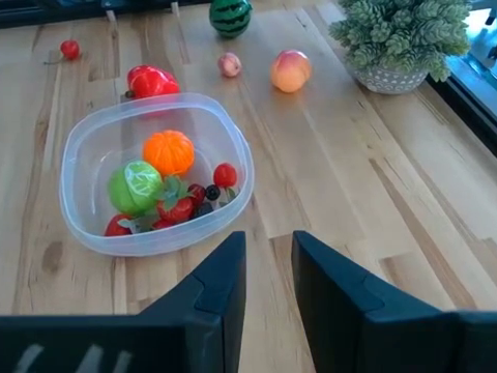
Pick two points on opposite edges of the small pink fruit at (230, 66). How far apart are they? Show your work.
Real size ≈ 3.3 cm
Endpoints: (224, 54), (235, 76)
Size in the image = √((235 - 224)² + (76 - 54)²) = 25 px
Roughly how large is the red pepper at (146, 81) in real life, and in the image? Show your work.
Real size ≈ 5.6 cm
Endpoints: (127, 81), (176, 81)
Size in the image = 176 - 127 = 49 px
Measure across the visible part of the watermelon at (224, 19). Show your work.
Real size ≈ 6.0 cm
Endpoints: (209, 19), (250, 19)
Size in the image = 250 - 209 = 41 px
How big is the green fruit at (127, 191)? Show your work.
Real size ≈ 4.9 cm
Endpoints: (110, 201), (159, 174)
Size in the image = √((159 - 110)² + (201 - 174)²) = 56 px
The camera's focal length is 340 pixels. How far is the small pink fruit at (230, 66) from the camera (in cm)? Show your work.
Depth = focal length × real size / size in the image = 340 × 3.3 / 25 = 44.9 cm
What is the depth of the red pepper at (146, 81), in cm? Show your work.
Depth = focal length × real size / size in the image = 340 × 5.6 / 49 = 38.9 cm
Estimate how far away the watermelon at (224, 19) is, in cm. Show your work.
Depth = focal length × real size / size in the image = 340 × 6.0 / 41 = 49.8 cm
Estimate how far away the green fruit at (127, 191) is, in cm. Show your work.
Depth = focal length × real size / size in the image = 340 × 4.9 / 56 = 29.8 cm
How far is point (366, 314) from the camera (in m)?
0.058
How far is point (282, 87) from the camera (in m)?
0.436
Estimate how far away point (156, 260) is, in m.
0.304
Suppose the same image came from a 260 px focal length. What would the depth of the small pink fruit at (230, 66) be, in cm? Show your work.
Depth = focal length × real size / size in the image = 260 × 3.3 / 25 = 34.3 cm
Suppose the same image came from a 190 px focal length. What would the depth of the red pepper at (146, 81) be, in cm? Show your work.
Depth = focal length × real size / size in the image = 190 × 5.6 / 49 = 21.7 cm
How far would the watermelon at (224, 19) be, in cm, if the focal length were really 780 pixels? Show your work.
Depth = focal length × real size / size in the image = 780 × 6.0 / 41 = 114.1 cm
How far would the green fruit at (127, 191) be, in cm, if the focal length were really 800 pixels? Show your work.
Depth = focal length × real size / size in the image = 800 × 4.9 / 56 = 70.0 cm
